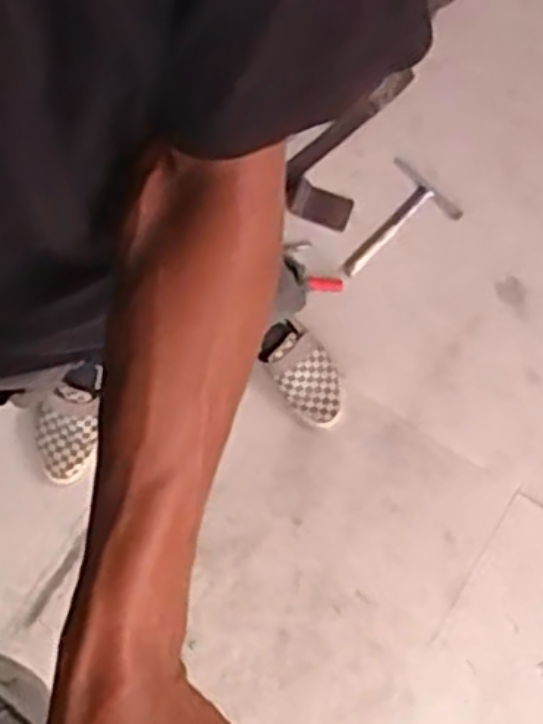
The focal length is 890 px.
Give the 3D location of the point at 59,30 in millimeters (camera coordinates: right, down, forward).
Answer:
(-68, -107, 287)

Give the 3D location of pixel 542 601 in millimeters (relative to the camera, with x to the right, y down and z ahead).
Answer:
(424, 374, 1381)

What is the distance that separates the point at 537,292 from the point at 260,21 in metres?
1.199

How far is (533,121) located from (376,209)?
1.054ft

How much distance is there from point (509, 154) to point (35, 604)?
1071 millimetres

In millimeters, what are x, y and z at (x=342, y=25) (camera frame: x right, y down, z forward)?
(28, -133, 347)

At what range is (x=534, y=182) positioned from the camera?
1492 mm

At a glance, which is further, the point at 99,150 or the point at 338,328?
the point at 338,328

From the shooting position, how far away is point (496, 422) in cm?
142.3

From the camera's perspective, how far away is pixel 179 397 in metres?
0.395

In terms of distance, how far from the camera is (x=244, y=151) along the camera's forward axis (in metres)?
0.387

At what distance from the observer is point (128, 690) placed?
38.1 centimetres

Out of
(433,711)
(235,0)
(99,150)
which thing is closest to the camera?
(235,0)

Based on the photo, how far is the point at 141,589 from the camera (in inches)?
15.23

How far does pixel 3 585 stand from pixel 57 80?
125.0cm

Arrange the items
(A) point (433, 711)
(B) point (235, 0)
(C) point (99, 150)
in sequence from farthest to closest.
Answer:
(A) point (433, 711), (C) point (99, 150), (B) point (235, 0)

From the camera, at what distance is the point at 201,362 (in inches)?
15.65

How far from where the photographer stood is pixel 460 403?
1.427 metres

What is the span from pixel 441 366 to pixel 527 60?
0.570 metres

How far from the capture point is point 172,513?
394mm

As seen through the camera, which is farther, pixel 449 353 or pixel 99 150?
pixel 449 353

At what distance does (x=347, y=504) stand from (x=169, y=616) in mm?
1053

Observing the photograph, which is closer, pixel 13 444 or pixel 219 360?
pixel 219 360
